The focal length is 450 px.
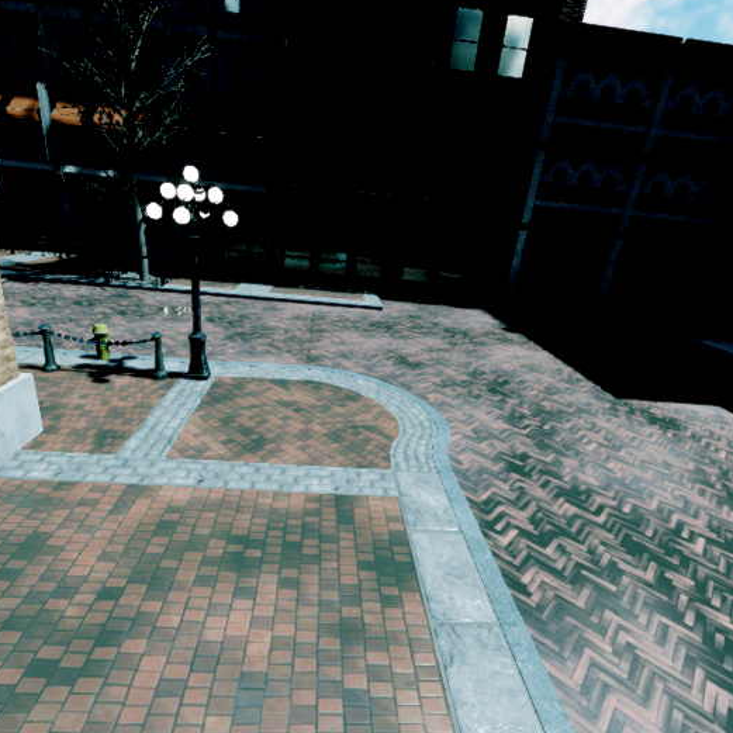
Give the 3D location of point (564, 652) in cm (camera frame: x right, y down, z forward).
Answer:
(179, 259, 396)

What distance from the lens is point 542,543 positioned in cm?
536

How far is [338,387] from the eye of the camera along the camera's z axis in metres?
9.32

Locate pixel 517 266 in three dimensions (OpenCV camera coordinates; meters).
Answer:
(6.08, -3.98, 18.81)

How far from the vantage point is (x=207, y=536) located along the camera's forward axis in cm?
465

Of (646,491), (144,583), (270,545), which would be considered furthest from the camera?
(646,491)

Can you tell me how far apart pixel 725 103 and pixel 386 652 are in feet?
73.9

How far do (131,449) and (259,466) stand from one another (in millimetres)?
1793

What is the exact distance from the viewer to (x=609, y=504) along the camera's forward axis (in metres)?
6.34

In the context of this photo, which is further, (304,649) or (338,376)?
(338,376)

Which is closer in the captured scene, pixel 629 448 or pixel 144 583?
pixel 144 583

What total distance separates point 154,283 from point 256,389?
10574mm

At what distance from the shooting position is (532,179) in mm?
17762

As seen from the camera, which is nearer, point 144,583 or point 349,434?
point 144,583

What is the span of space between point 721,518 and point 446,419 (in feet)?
13.8

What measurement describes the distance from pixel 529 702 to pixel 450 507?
2.42 meters

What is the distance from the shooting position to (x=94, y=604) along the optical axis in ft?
12.2

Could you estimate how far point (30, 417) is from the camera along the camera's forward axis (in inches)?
235

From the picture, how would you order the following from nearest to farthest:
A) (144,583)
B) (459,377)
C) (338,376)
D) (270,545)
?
(144,583), (270,545), (338,376), (459,377)

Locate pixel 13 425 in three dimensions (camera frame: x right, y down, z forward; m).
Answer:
(-4.57, 0.78, 5.64)

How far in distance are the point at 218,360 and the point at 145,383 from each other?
1.76 metres

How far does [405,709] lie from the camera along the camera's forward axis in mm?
3190

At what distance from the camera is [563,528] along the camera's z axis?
224 inches
